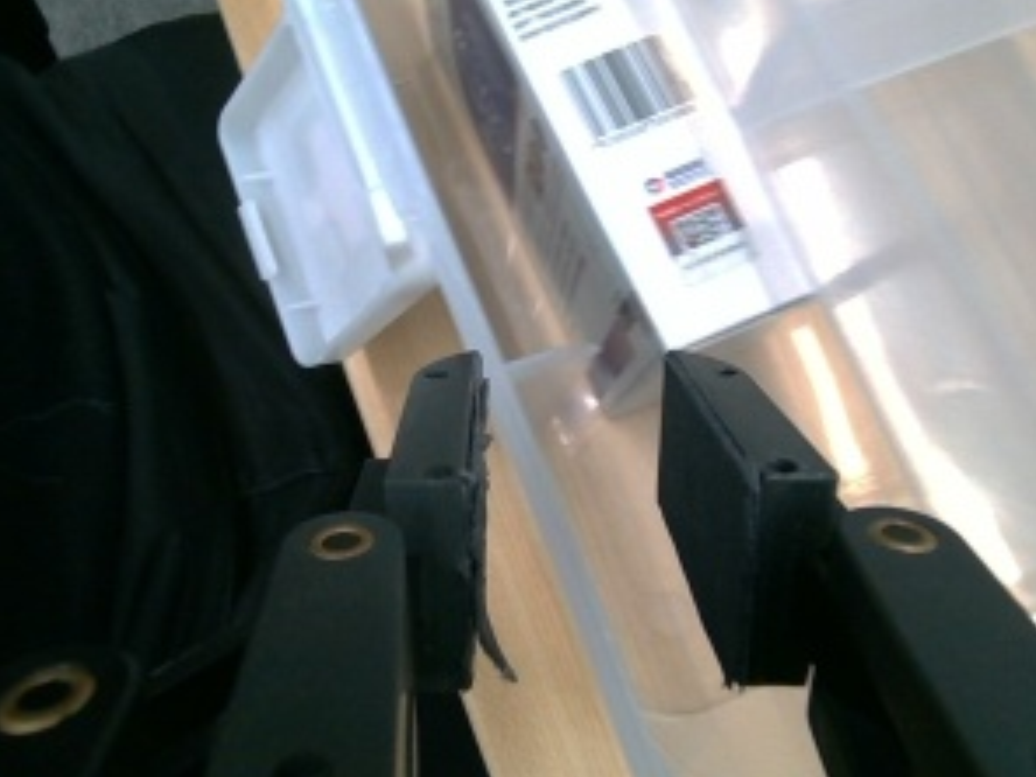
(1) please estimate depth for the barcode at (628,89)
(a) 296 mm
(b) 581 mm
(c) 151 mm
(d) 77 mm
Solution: (c)
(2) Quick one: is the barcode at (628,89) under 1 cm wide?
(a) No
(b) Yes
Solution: (a)
